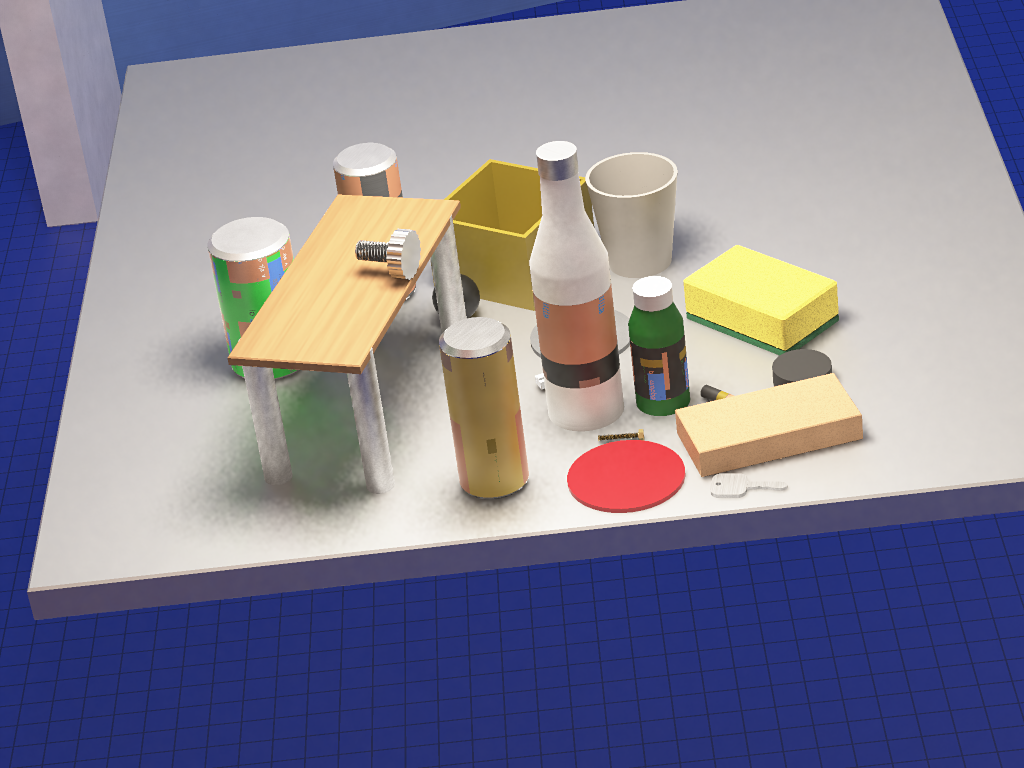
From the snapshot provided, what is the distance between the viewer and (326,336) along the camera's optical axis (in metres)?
2.005

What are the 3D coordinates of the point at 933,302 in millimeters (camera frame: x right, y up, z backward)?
(342, 66, -2186)

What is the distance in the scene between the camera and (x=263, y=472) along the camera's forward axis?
81.68 inches

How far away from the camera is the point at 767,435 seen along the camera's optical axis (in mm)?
2014

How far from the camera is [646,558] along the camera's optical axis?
136.55 inches

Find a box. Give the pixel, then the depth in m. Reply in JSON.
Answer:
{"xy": [768, 424], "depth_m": 2.026}

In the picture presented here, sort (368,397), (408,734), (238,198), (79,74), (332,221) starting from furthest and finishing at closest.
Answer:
(79,74), (408,734), (238,198), (332,221), (368,397)

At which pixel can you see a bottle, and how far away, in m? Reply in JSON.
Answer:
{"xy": [573, 301], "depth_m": 2.023}

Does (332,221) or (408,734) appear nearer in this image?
(332,221)

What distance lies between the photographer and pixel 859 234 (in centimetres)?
228.9

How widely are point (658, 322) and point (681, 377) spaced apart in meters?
0.055

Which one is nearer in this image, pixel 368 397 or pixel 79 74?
pixel 368 397

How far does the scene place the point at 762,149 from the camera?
2.433m

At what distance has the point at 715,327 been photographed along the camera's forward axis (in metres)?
2.185

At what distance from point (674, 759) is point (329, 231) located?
1.194m

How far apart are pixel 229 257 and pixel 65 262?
2213 mm

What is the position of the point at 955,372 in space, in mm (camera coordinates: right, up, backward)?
(346, 9, -2098)

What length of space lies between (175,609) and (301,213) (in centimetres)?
117.6

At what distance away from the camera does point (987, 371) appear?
2094 millimetres
